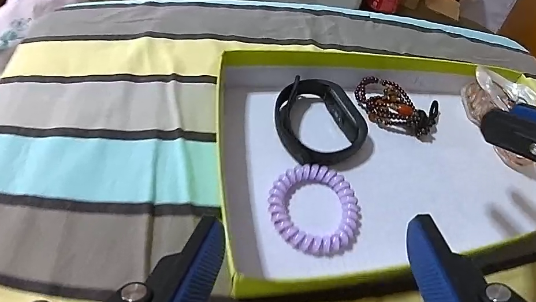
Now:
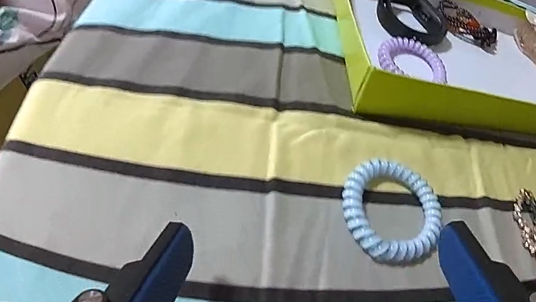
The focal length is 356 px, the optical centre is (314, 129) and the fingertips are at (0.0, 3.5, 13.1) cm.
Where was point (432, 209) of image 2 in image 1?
out of view
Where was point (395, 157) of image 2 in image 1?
out of view
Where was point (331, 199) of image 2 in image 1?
out of view
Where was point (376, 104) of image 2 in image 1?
[255, 292]
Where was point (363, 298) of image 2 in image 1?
out of view
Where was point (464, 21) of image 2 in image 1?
[390, 108]
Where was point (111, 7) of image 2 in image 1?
out of view
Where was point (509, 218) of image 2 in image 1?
out of view
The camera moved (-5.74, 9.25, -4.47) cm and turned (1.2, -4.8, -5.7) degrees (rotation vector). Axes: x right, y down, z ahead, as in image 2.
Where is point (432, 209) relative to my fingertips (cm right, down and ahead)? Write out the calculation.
Same point in image 1: out of view, so can't triangulate
Estimated depth: about 16.8 cm
Right of the camera: about 5.9 cm
Down from the camera: about 4.0 cm
From the fingertips = (right, down, depth) - fingertips = (5.9, 4.0, 16.8) - (0.0, 3.5, 13.1) = (5.9, 0.5, 3.7) cm
If I closed now, would that point be between the fingertips? no
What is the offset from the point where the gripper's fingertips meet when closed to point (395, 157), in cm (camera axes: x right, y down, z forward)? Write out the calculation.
Same point in image 1: out of view, so can't triangulate
Estimated depth: about 19.1 cm
Right of the camera: about 4.5 cm
Down from the camera: about 1.6 cm
From the fingertips = (right, down, depth) - fingertips = (4.5, 1.6, 19.1) - (0.0, 3.5, 13.1) = (4.5, -1.9, 6.0) cm
If I closed now, would that point be between the fingertips? no
